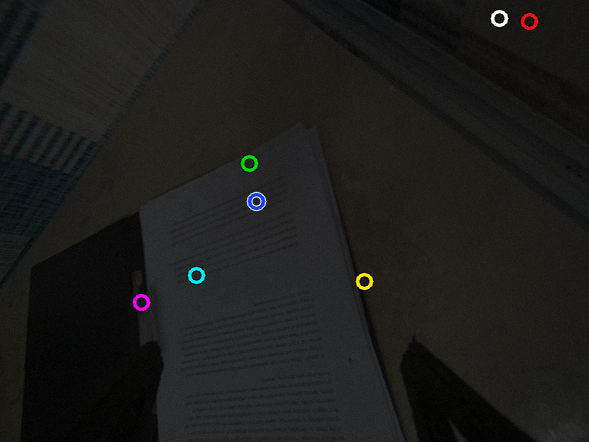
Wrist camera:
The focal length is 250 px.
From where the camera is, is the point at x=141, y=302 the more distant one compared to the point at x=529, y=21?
yes
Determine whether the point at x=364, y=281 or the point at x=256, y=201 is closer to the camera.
the point at x=364, y=281
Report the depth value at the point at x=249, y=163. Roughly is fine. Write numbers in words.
two hundred forty-six millimetres
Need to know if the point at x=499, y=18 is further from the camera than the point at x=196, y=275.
no
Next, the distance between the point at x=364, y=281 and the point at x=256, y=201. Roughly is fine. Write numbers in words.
one hundred eighteen millimetres
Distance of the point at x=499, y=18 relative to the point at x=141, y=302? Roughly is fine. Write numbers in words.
three hundred sixty-seven millimetres
